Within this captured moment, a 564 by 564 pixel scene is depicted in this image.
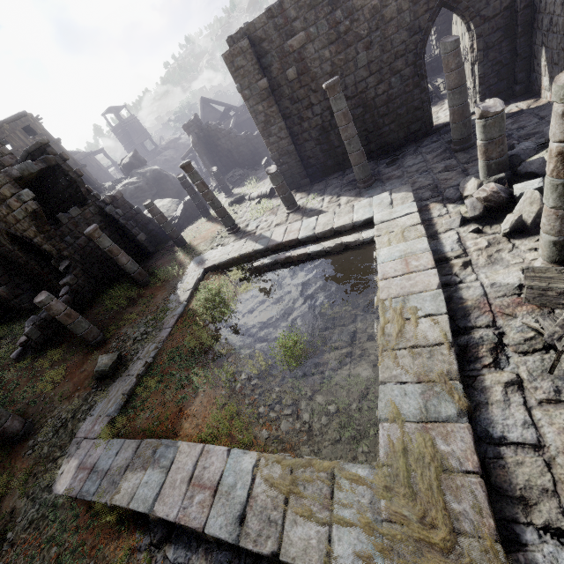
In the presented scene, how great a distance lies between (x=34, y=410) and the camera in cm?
934

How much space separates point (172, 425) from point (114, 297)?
8.05 meters

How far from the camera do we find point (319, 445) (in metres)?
5.14

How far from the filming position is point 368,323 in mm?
6688

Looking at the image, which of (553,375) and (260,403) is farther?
(260,403)

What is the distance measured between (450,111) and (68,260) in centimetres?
1679

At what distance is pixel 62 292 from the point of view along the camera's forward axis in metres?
12.8

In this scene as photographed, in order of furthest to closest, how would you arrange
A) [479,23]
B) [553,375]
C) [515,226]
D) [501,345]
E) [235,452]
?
1. [479,23]
2. [515,226]
3. [235,452]
4. [501,345]
5. [553,375]

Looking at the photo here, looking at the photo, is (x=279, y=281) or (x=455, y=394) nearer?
(x=455, y=394)

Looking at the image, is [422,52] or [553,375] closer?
[553,375]

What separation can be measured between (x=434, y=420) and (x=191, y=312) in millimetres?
8775

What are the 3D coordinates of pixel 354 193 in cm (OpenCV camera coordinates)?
(298, -363, 1157)

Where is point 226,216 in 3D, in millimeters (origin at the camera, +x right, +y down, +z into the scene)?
(-2812, -3299, 14172)

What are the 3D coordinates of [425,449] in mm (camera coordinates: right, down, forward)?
(1983, 2324, 3904)

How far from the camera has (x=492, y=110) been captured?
635cm

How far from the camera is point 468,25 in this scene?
10.1m

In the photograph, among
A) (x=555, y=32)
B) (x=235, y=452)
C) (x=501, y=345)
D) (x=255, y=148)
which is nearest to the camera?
(x=501, y=345)

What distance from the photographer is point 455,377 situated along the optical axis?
4453mm

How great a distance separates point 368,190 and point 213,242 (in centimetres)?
805

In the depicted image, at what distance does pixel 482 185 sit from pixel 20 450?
15.0 meters

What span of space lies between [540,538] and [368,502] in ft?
6.05

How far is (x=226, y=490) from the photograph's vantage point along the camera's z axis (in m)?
4.77

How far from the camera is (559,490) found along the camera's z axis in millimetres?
3334
